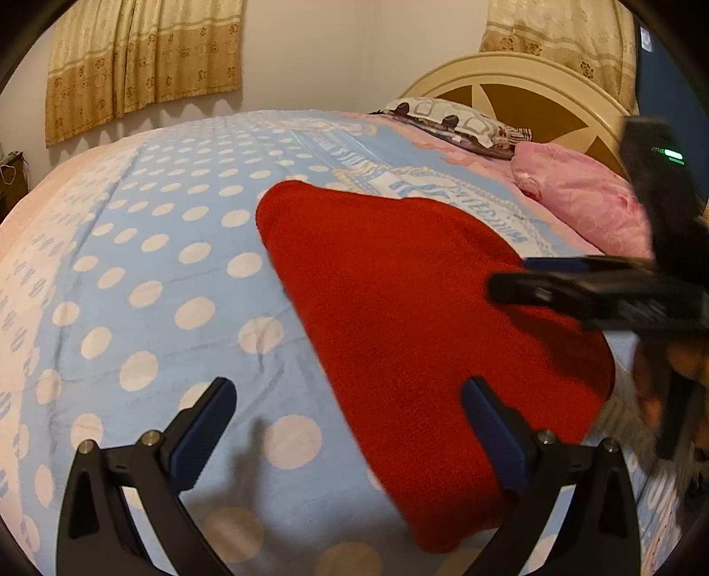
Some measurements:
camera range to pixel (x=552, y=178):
0.434 meters
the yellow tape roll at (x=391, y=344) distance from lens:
no yellow tape roll in view
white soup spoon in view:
no
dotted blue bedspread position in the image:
(x=146, y=275)
